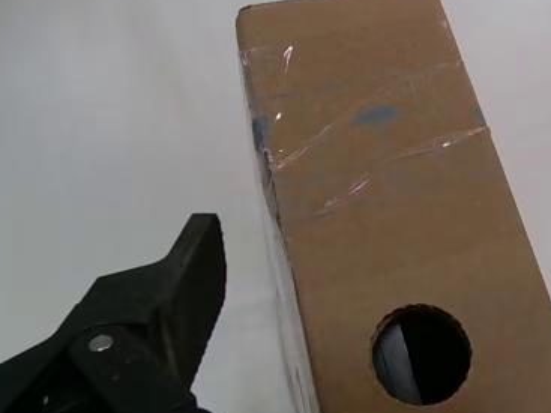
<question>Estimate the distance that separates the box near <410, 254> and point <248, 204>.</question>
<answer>~274mm</answer>
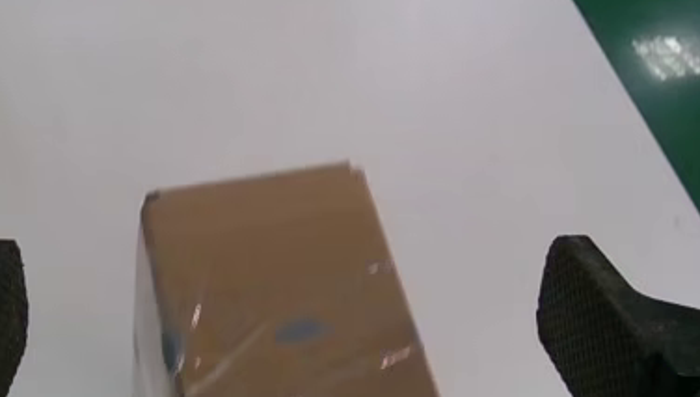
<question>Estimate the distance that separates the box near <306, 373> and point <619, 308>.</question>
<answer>~61mm</answer>
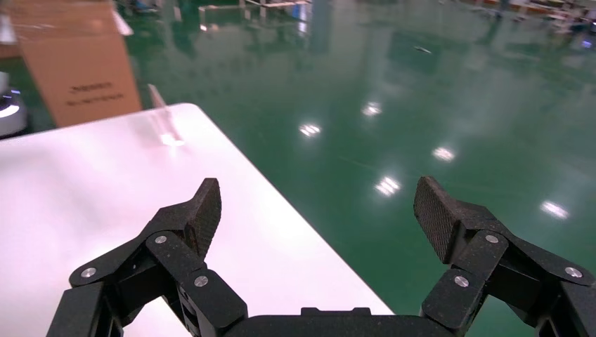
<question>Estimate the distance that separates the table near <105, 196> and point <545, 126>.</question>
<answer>~2910mm</answer>
